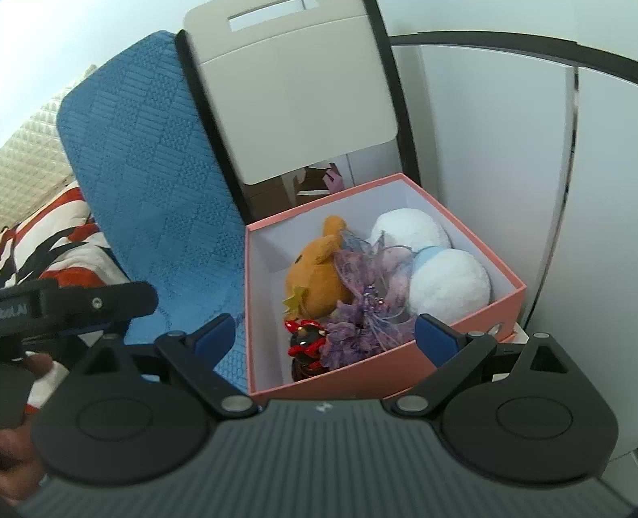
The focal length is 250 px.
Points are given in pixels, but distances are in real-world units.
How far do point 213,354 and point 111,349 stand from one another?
0.047 metres

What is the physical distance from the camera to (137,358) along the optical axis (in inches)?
2.81

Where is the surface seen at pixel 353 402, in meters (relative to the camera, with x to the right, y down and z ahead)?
(0.009, 0.039, 0.060)

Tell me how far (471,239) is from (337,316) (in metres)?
0.198

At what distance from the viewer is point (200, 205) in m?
0.454

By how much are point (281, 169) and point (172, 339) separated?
379mm

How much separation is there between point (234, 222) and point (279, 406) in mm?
470

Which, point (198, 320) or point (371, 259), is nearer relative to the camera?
point (371, 259)

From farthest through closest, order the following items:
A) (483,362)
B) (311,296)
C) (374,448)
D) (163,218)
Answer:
1. (163,218)
2. (311,296)
3. (483,362)
4. (374,448)

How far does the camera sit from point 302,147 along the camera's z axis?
39.8 cm

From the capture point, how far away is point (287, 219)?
444 millimetres

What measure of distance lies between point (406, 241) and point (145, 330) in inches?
24.33

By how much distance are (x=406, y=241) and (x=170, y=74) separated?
19.45 inches

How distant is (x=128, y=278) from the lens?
21.04 inches

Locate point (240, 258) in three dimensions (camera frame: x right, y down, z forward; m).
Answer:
(-0.171, -0.002, 0.531)

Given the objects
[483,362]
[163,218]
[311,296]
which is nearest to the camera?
[483,362]

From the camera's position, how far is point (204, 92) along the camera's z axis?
1.066 ft

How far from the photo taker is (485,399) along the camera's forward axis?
52mm

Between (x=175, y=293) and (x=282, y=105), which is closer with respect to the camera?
(x=282, y=105)

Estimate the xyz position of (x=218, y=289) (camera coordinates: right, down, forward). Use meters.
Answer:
(-0.228, 0.068, 0.538)

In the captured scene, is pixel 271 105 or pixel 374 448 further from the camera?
pixel 271 105

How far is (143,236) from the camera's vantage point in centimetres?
45.7

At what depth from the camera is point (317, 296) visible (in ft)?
1.064
